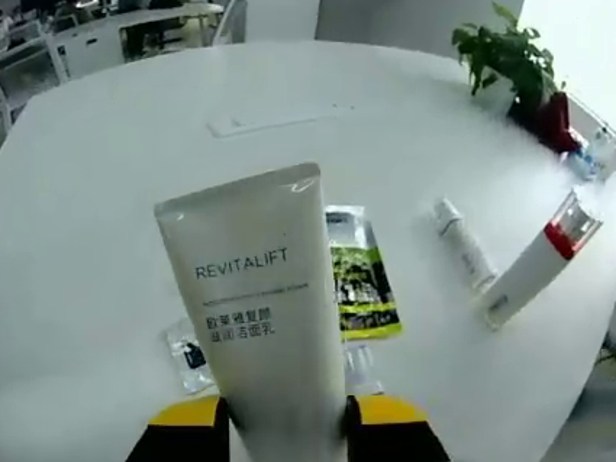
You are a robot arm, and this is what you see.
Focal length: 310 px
The camera's distance to the red-banded bottle near column 537, row 261 comes out to 210 mm.
Comparing the white bench near column 102, row 199 with the cream tube near column 264, row 329, the nearer to the camera is the cream tube.
From the viewpoint of this photo, the slim white tube near column 464, row 244 is 315 mm away.
Checking the green sachet near column 360, row 288 against the surface at column 258, row 9, the farther from the camera turns out to be the surface at column 258, row 9.
From the lens, the surface at column 360, row 210 is about 356 mm away.
From the camera's viewpoint, the farther of the surface at column 242, row 36 and the surface at column 329, row 83 is the surface at column 242, row 36.
Comparing the surface at column 423, row 306 with the surface at column 135, row 439, the object at greater depth is the surface at column 423, row 306.
